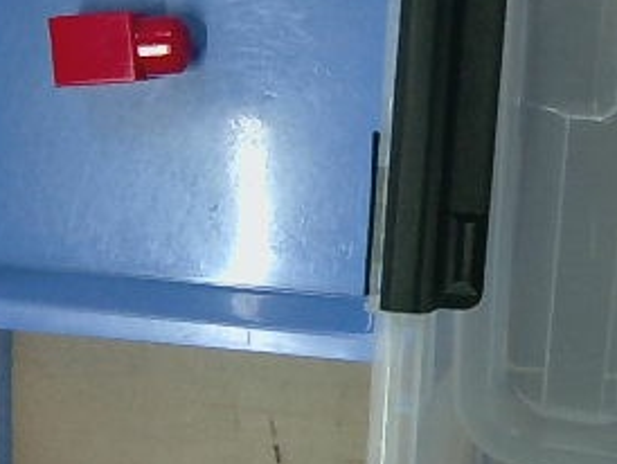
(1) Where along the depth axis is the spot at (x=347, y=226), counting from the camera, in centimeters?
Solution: Approx. 50.6 cm
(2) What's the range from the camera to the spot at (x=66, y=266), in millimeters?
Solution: Approx. 533 mm
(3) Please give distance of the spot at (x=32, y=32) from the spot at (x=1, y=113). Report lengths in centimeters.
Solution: Approx. 4.2 cm
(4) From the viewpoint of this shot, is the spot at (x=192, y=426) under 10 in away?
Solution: Nope
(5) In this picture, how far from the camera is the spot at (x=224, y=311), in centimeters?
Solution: Approx. 51.0 cm
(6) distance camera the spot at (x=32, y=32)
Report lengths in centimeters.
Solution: Approx. 51.5 cm
